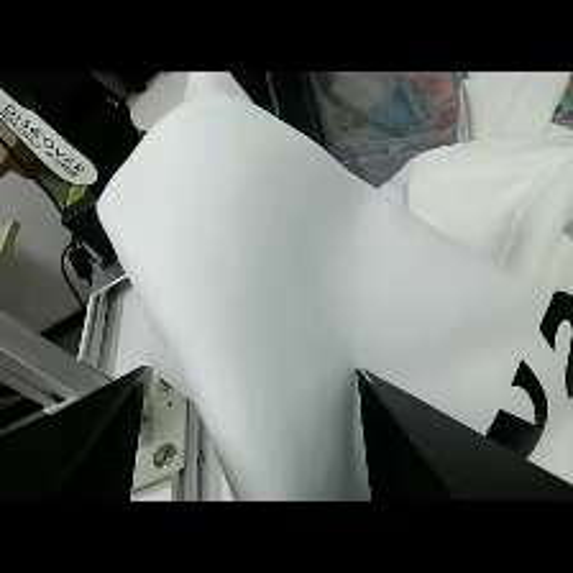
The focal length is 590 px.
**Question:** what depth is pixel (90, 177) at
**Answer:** 61.0cm.

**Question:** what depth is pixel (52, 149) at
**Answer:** 59.1cm.

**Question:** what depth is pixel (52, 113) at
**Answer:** 57.4cm.

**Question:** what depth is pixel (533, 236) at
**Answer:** 33.5cm.

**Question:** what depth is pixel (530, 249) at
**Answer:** 33.4cm.

